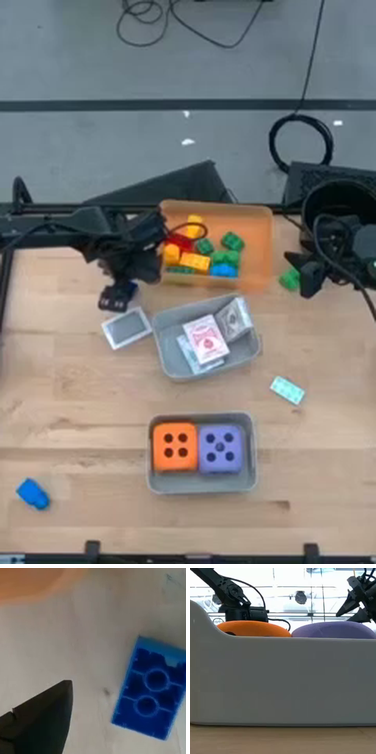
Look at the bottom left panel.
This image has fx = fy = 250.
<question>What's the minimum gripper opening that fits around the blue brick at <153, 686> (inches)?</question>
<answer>Close to 1.2 in.</answer>
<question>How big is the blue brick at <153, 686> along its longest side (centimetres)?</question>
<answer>Best guess, 5.1 cm.</answer>
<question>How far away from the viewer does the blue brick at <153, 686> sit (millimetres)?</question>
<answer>Looks like 129 mm.</answer>
